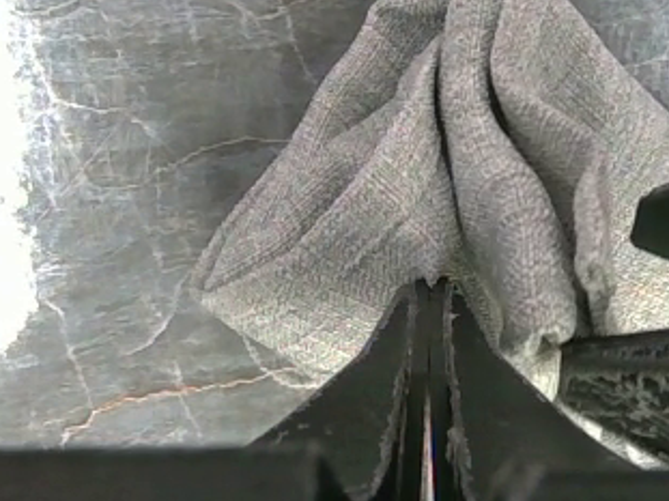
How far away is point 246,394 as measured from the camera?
0.187 metres

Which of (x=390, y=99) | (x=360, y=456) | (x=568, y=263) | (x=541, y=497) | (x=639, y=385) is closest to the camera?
(x=541, y=497)

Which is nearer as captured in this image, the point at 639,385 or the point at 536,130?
the point at 639,385

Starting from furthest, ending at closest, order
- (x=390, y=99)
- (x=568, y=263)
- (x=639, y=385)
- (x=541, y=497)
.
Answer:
(x=390, y=99) > (x=568, y=263) > (x=639, y=385) > (x=541, y=497)

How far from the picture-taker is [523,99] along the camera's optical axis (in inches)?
5.73

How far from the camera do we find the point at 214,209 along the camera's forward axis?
174 mm

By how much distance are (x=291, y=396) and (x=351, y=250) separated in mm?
58

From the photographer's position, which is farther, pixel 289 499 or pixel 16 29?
pixel 16 29

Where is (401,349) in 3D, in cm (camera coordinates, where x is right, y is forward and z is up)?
(0.9, 11.2, -1.3)

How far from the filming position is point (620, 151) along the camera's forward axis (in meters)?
0.159

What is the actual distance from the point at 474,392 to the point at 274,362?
0.094 metres

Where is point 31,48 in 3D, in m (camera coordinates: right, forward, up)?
(-0.055, 0.159, 0.037)

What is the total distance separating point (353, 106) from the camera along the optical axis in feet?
0.530

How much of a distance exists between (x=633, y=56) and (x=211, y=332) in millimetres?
109

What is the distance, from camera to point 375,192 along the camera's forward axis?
140 millimetres

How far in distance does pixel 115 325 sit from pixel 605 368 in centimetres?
10.1

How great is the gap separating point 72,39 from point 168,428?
8.2 centimetres

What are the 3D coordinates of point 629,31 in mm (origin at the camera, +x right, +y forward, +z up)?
(65, 177, 48)

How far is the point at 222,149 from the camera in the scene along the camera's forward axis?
17.0cm

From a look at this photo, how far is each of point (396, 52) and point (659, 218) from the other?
59 millimetres

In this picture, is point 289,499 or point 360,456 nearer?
point 289,499

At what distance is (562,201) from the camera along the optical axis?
0.473ft

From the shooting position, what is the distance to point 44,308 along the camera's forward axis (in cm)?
17.4
